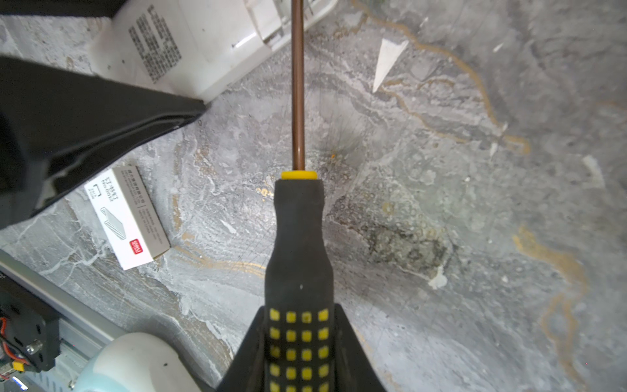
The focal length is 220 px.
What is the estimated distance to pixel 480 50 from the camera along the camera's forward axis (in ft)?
0.265

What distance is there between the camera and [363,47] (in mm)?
92

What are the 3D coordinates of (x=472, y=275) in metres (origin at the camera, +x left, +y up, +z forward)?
(-0.077, -0.034, 0.097)

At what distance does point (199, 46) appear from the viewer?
96mm

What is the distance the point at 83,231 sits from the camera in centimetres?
17.3

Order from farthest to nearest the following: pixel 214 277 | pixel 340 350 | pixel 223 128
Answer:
pixel 214 277 → pixel 223 128 → pixel 340 350

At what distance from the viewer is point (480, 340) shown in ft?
0.331

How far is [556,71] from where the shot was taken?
7.6cm

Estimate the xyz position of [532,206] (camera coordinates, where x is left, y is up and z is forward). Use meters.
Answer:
(-0.092, -0.005, 0.086)

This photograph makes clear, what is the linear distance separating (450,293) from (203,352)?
16.3 cm

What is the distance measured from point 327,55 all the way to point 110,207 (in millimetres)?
149

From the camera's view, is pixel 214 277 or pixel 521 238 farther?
pixel 214 277

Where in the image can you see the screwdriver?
(298, 237)

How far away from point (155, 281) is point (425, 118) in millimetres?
192

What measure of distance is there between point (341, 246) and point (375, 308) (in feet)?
0.115

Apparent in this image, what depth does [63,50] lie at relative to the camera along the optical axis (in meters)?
0.142

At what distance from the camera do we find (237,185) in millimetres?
123
